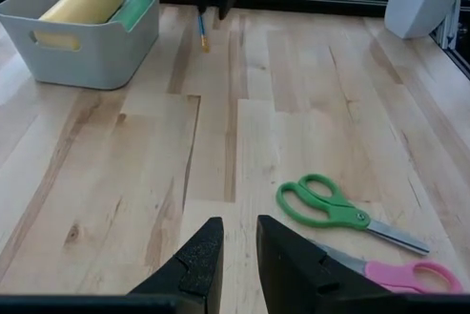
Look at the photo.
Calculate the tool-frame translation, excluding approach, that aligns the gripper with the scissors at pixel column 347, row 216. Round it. 10 centimetres right, then 6 centimetres down
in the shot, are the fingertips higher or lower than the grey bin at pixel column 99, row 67 Lower
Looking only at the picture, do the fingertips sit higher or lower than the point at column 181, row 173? Lower
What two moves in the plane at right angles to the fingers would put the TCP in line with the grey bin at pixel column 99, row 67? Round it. 14 centimetres left, then 5 centimetres up
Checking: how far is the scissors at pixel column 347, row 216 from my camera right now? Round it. Roughly 26 centimetres
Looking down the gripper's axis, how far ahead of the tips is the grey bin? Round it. Roughly 27 centimetres
